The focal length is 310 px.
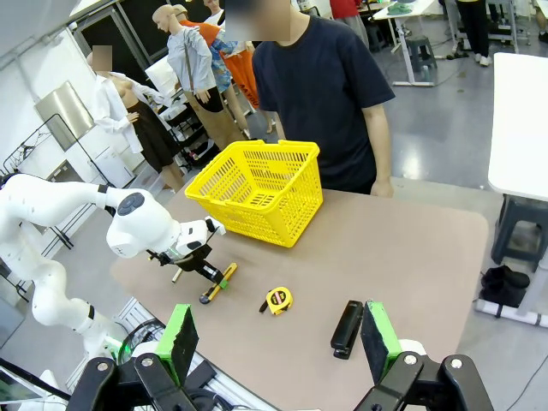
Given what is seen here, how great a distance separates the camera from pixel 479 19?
243.9cm

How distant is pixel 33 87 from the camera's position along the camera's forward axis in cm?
285.5

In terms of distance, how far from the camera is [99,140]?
3742mm

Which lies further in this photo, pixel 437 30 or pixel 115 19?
pixel 437 30

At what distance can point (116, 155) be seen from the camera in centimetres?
380.6

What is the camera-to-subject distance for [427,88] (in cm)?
296.7

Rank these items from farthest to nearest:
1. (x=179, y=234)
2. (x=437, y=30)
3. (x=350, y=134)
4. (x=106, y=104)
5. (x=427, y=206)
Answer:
1. (x=437, y=30)
2. (x=106, y=104)
3. (x=350, y=134)
4. (x=427, y=206)
5. (x=179, y=234)

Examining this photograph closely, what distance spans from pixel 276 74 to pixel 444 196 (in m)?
1.571

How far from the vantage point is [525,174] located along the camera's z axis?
67.7 cm

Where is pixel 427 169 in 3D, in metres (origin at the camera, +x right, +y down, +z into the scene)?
(1.165, -0.333, 2.147)

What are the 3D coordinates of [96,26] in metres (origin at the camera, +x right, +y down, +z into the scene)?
(-2.427, -2.544, 3.176)

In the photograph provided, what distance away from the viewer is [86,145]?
142.09 inches

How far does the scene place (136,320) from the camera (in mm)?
1061

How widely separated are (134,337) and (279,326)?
0.645 metres

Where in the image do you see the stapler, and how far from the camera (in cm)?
(347,327), 56.8 cm

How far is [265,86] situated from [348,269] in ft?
2.161

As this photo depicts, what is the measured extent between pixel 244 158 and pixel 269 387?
696 mm

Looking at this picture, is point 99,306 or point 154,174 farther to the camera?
point 154,174
